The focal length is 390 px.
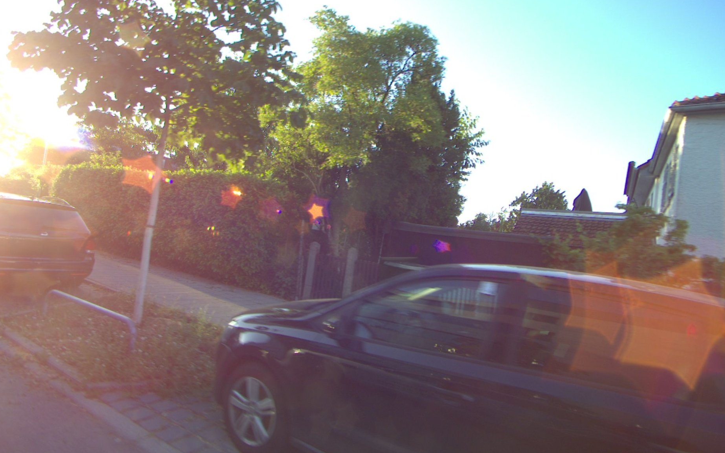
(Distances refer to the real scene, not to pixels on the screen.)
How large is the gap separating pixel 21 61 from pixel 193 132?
1.73 metres

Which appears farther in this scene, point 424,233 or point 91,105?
point 424,233

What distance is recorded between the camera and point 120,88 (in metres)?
3.74

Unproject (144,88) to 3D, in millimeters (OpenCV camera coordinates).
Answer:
(-2110, -1285, 3763)

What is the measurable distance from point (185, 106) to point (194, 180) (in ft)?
17.3

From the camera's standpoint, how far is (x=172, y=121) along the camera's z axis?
520 centimetres

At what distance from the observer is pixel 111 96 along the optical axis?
13.6ft

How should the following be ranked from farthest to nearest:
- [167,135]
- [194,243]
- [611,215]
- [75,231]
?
[611,215] → [194,243] → [75,231] → [167,135]

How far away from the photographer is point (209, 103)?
12.6ft

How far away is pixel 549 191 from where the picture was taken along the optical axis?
1424 inches

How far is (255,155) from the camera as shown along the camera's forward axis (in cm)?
511

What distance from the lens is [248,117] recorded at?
460 cm

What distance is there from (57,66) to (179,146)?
171 centimetres

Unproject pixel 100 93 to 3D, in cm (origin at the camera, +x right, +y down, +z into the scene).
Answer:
(-261, -127, 386)

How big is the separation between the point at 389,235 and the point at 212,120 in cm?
686

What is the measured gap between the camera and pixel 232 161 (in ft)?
15.9

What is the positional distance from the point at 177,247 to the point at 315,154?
4243mm

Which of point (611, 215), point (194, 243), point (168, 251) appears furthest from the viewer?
point (611, 215)

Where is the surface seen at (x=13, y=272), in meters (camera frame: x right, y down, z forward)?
(-4.86, 0.62, 5.34)

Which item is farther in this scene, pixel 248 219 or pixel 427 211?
pixel 427 211

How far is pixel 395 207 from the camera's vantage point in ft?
33.0

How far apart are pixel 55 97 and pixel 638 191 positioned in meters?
19.8

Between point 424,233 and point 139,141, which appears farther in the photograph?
point 139,141
